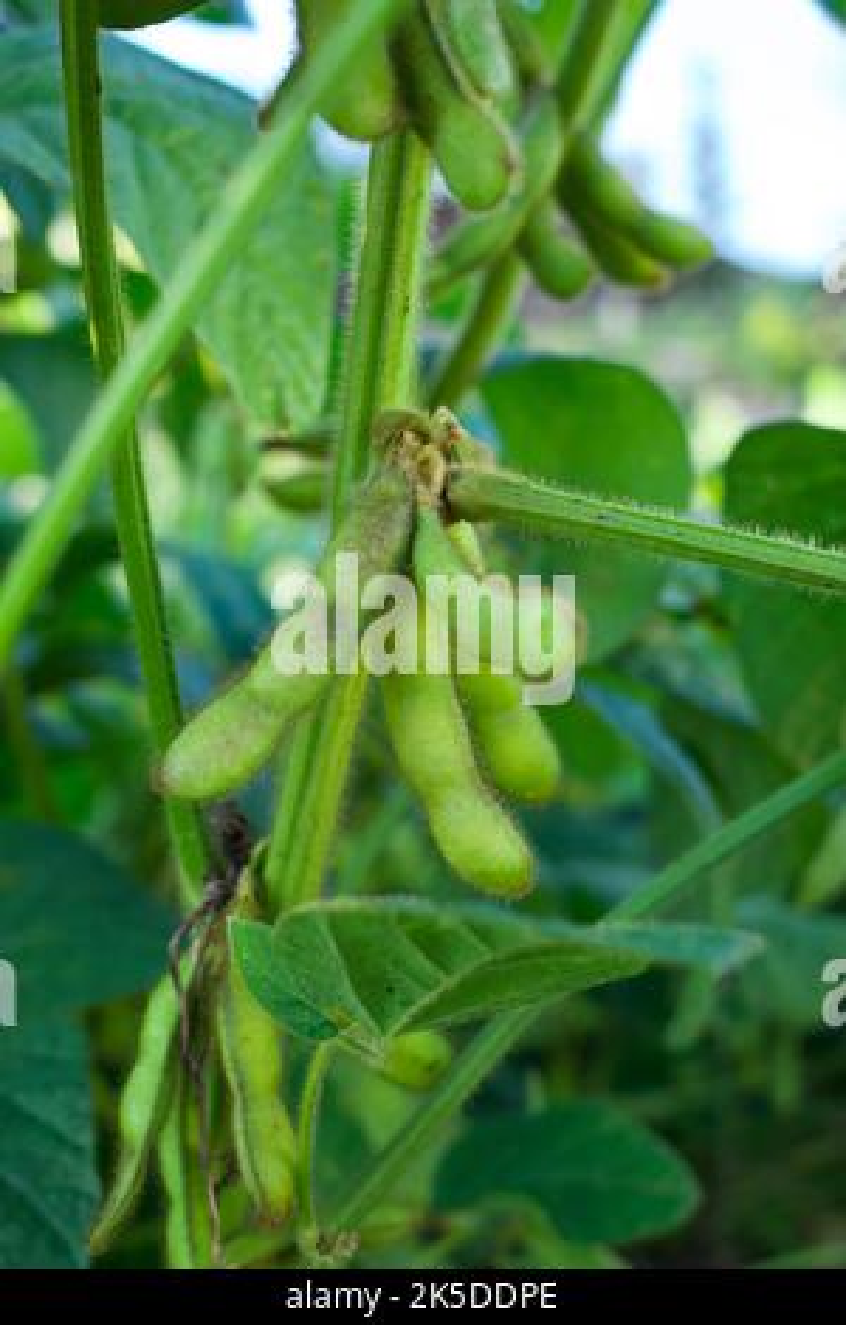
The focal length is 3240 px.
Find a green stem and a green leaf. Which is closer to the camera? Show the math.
Green stem: at (362, 404), depth ≈ 44.3 cm
Green leaf: at (446, 962), depth ≈ 39.5 cm
Compare the depths: 39.5 < 44.3
Answer: green leaf
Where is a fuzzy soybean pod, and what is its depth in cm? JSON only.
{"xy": [263, 686], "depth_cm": 40.1}
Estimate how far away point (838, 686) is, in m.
0.561
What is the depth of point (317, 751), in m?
0.448
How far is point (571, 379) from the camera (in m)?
0.590
